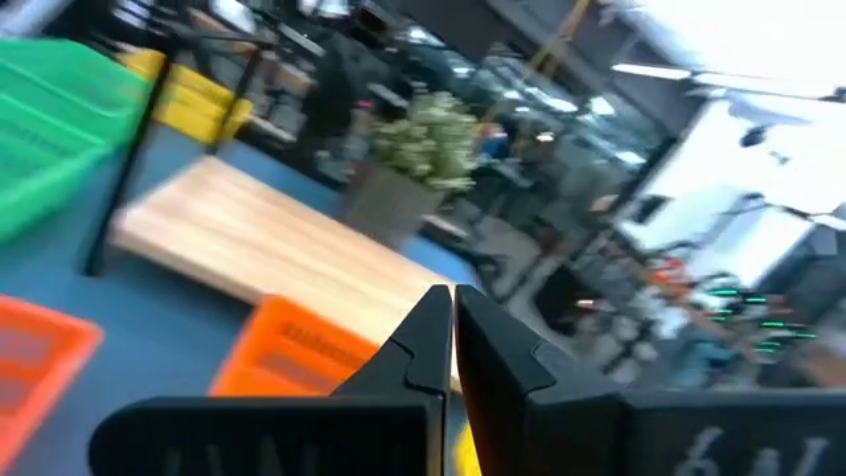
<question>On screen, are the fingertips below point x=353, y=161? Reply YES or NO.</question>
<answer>YES.</answer>
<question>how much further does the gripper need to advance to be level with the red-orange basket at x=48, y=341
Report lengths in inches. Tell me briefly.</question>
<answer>About 3.2 inches.</answer>
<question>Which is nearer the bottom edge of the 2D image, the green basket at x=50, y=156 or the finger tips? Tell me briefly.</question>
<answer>The finger tips are closer to the bottom edge than the green basket at x=50, y=156.</answer>
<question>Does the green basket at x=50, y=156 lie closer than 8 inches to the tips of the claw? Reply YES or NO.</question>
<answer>NO.</answer>
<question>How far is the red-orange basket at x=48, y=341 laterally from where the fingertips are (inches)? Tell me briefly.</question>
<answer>7.6 inches to the left or so.</answer>
